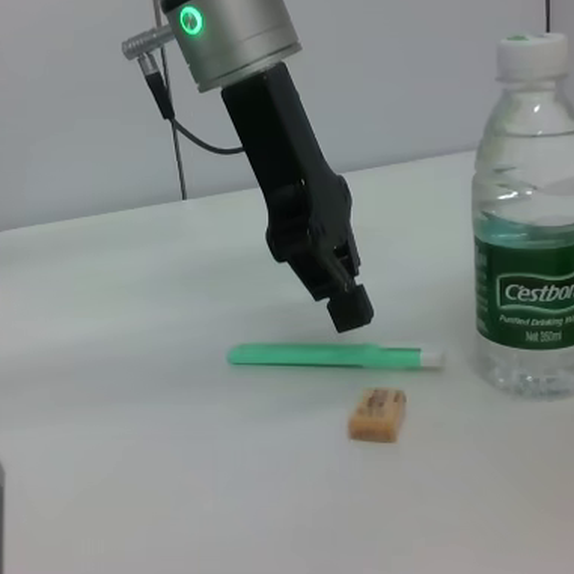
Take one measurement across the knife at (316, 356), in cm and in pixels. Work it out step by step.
True size ≈ 12.7 cm
Opposite edges: (228, 356), (445, 356)
Size in the image = 445 - 228 = 217 px
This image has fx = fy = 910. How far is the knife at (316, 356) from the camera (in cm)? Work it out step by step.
Depth = focal length × true size / size in the image = 910 × 12.7 / 217 = 53.3 cm
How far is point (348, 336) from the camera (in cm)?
55.9
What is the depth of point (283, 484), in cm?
41.4
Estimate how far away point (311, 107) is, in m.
0.919
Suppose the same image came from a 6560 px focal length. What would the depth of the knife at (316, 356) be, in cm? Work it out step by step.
Depth = focal length × true size / size in the image = 6560 × 12.7 / 217 = 383.9 cm
